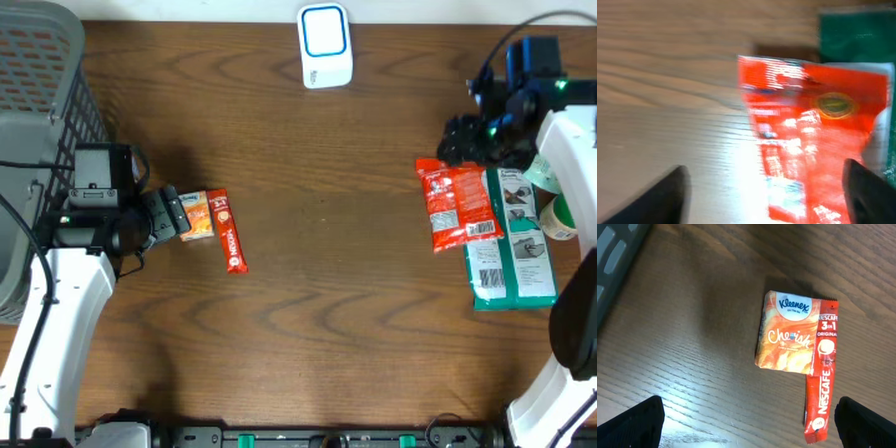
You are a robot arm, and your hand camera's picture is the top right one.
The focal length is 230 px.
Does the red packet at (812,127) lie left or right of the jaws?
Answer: right
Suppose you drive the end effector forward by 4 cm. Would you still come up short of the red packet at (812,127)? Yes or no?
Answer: yes
